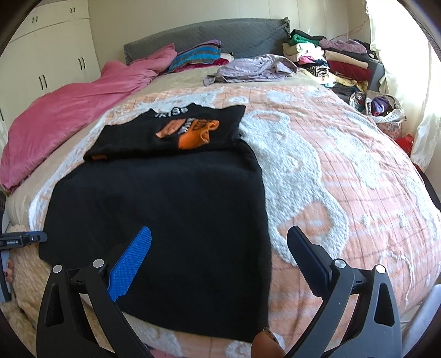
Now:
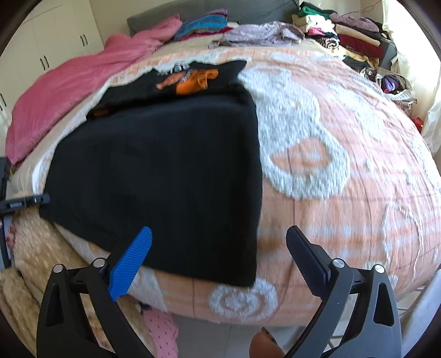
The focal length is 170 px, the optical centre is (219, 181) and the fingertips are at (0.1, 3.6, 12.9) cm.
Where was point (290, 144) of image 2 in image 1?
[295, 212]
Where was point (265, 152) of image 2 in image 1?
[272, 223]
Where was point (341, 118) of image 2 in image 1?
[340, 173]
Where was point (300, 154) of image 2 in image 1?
[304, 222]
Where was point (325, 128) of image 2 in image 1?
[327, 190]
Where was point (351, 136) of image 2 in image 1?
[350, 193]
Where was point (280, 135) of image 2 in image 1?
[285, 203]
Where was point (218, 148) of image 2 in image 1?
[228, 221]
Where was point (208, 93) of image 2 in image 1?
[211, 149]
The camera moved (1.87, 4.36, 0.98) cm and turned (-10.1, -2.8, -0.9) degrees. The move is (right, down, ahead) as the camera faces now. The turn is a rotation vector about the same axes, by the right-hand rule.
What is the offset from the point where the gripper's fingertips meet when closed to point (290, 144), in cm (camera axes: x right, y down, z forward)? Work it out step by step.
In image 1: (295, 212)
Lens distortion: too large to triangulate
Depth ~ 16.2 cm
Right of the camera ~ 7.4 cm
Down from the camera ~ -3.8 cm
Offset = (right, down, depth) - fingertips = (7.4, -3.8, 16.2) - (0.1, 3.6, 12.9) = (7.3, -7.4, 3.3) cm
Would the fingertips close on that exact spot? no
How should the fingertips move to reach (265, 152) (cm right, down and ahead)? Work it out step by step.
In image 1: (272, 223)
Lens distortion: too large to triangulate
Depth ~ 16.3 cm
Right of the camera ~ 4.6 cm
Down from the camera ~ -2.9 cm
Offset = (right, down, depth) - fingertips = (4.6, -2.9, 16.3) - (0.1, 3.6, 12.9) = (4.5, -6.5, 3.4) cm
Would the fingertips close on that exact spot? no
